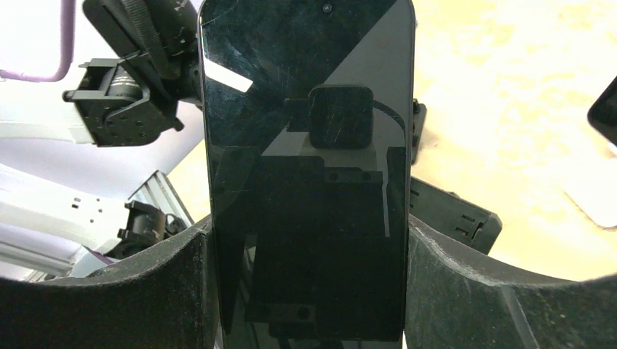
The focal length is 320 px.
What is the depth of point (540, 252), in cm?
34.3
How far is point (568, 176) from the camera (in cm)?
36.8
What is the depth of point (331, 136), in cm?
10.7
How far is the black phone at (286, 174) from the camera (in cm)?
11.2
